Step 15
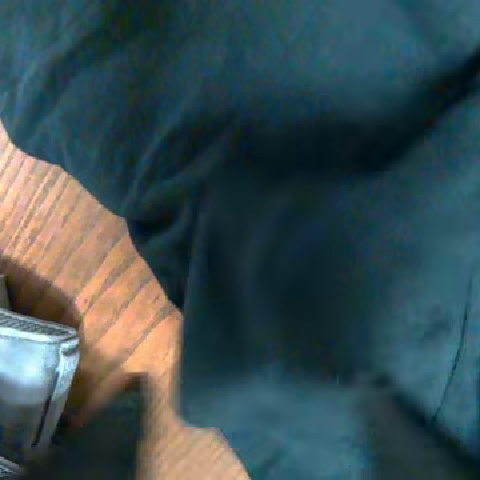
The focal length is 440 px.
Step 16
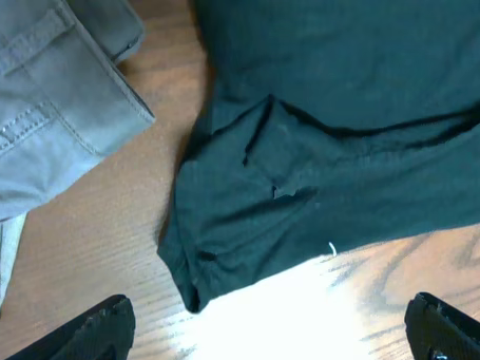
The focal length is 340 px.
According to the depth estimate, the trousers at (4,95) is 7 in from the camera.
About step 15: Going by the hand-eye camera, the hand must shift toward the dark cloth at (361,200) up.
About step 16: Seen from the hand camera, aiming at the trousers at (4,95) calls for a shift up.
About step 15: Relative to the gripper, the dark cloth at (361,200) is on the right.
